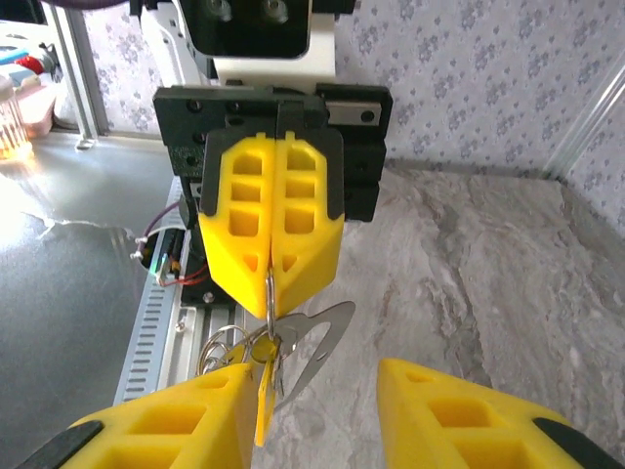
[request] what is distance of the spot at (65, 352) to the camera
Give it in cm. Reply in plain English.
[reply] From the lens, the spot at (65, 352) is about 41.9 cm away.
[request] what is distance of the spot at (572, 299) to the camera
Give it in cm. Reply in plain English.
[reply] From the lens, the spot at (572, 299) is about 60.0 cm away.
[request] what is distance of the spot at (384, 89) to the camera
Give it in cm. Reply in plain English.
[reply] From the lens, the spot at (384, 89) is about 17.3 cm away.
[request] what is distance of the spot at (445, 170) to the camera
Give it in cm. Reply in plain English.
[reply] From the lens, the spot at (445, 170) is about 89.6 cm away.
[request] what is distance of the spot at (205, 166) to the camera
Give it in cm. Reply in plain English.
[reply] From the lens, the spot at (205, 166) is about 13.8 cm away.
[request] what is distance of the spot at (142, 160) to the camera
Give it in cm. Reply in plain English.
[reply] From the lens, the spot at (142, 160) is about 68.4 cm away.
